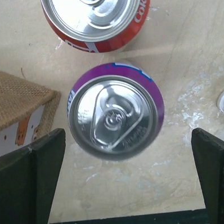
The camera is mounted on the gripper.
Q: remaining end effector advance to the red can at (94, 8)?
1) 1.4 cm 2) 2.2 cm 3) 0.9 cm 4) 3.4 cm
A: 4
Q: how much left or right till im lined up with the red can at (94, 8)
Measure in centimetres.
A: 1.8 cm left
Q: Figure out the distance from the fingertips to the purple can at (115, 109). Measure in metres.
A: 0.024 m
